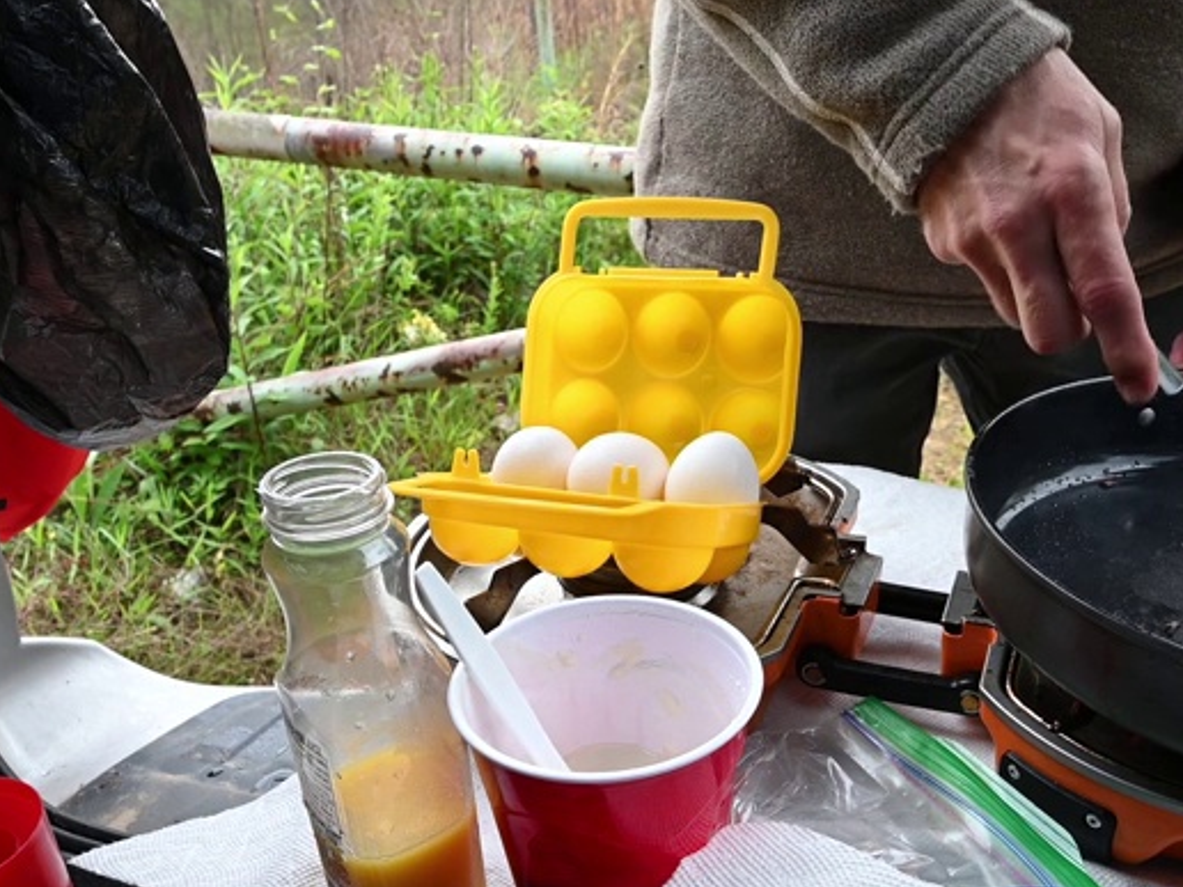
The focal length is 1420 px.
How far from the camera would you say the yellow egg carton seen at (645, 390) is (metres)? 0.570
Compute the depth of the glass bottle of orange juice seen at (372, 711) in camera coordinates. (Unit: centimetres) 38.9
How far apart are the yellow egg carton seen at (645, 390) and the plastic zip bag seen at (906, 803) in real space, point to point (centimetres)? 19.9
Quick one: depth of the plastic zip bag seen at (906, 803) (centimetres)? 47.8
